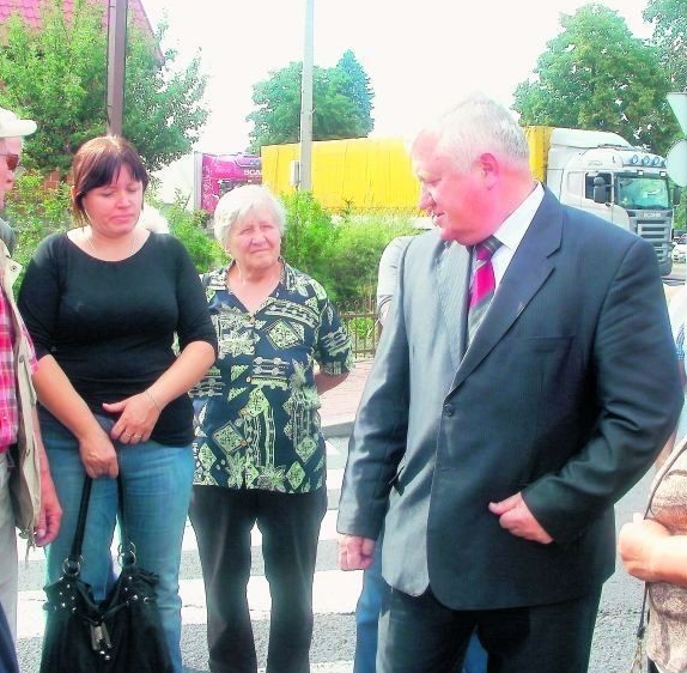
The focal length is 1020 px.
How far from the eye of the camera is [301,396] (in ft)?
12.0

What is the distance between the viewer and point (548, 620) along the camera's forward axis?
2.34 m

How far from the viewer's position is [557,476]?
2.27 meters

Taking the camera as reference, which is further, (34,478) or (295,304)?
(295,304)

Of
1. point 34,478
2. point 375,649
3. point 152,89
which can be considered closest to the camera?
point 34,478

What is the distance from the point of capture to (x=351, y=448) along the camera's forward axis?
271 centimetres

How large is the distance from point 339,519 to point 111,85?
6.08 metres

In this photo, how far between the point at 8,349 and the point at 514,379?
4.64 ft

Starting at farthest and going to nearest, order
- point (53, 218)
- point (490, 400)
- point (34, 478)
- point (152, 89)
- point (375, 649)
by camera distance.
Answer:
point (152, 89)
point (53, 218)
point (375, 649)
point (34, 478)
point (490, 400)

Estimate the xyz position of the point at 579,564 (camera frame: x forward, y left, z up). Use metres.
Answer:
(2.37, -0.55, -0.53)

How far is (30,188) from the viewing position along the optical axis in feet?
38.5

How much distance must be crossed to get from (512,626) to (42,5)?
50.9ft

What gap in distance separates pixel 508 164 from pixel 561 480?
2.42 feet

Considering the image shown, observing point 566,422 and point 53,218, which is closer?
point 566,422

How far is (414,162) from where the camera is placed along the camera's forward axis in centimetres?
245

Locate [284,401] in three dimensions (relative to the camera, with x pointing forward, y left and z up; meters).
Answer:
(3.60, 0.21, -0.23)

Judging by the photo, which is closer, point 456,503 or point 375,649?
point 456,503

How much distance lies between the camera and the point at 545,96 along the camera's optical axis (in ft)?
167

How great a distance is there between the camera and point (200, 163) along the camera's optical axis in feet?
112

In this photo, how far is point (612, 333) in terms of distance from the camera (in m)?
2.24

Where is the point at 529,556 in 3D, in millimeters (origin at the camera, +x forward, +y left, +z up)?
(2325, -426, -503)

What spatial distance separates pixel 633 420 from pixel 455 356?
1.41 feet

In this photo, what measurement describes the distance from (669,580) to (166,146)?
15.0 m
